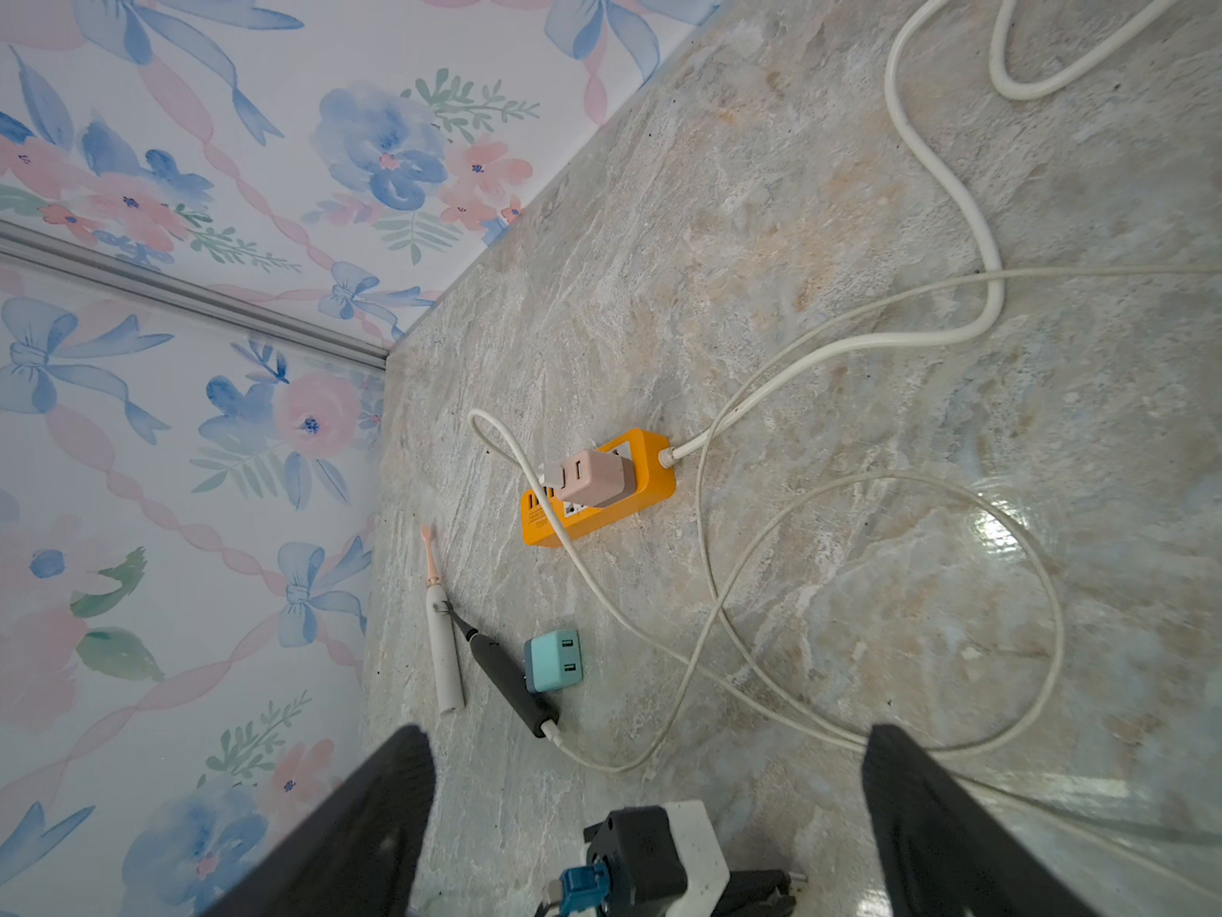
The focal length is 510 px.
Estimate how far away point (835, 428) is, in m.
0.317
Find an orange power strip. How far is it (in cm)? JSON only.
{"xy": [638, 447], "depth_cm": 38.7}
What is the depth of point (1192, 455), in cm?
21.1
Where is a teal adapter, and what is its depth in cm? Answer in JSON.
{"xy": [551, 654], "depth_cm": 42.1}
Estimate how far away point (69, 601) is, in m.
0.593
